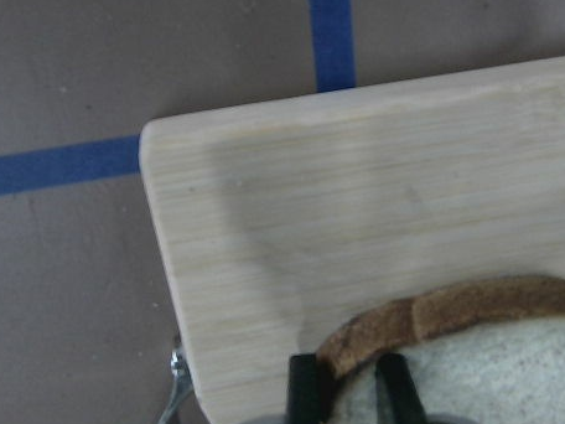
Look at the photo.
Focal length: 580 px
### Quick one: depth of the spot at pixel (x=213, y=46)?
Approximately 13.4 cm

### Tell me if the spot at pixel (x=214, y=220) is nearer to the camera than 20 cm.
Yes

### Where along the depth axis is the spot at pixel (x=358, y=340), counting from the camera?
Approximately 15.1 cm

